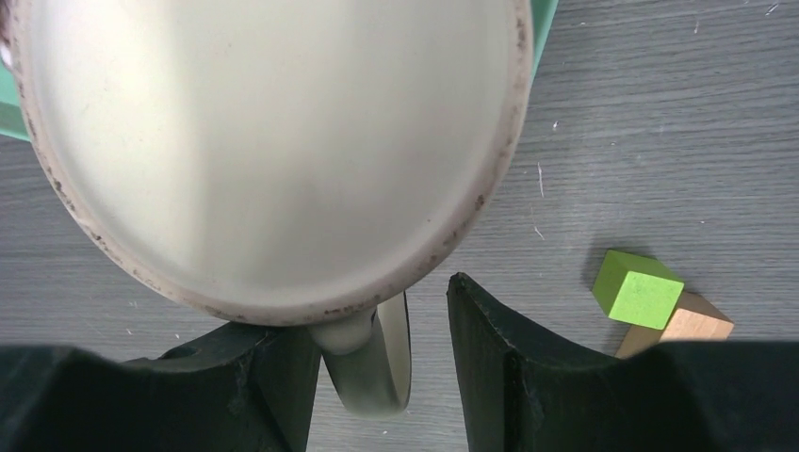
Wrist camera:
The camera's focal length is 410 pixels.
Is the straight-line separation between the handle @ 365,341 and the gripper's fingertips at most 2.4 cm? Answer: No.
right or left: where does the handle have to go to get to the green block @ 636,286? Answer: right
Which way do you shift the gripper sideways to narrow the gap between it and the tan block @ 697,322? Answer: right
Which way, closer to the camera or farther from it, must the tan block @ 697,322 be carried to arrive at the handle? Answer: closer
